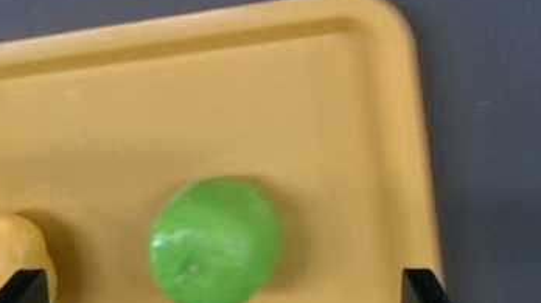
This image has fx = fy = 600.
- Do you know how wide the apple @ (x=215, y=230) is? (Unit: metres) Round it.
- About 0.08 metres
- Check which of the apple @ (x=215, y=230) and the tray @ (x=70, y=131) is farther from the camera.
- The tray
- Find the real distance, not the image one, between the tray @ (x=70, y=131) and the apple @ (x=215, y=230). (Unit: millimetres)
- About 133 millimetres
